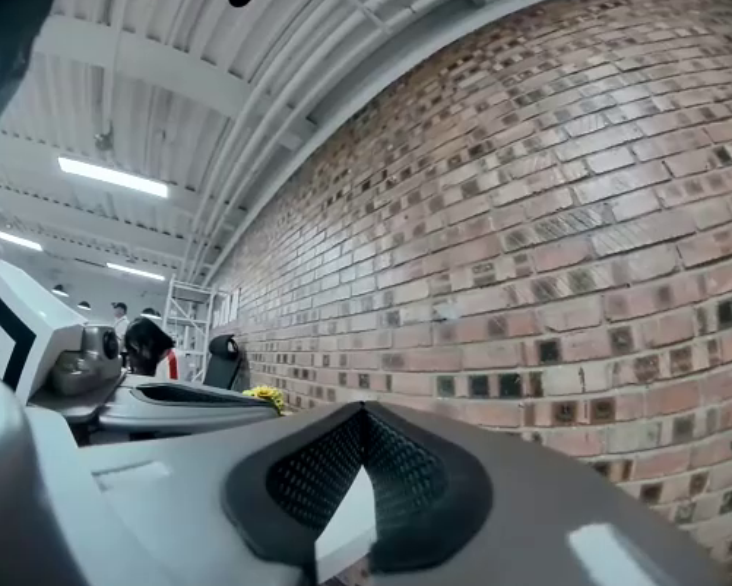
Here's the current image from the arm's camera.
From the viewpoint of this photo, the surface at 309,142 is 139.1 cm away.
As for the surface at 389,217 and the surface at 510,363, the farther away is the surface at 389,217.
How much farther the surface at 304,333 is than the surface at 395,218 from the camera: 22.7 cm.
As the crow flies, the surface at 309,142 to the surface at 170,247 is 318.8 cm.
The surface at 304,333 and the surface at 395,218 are 57.2 cm apart.
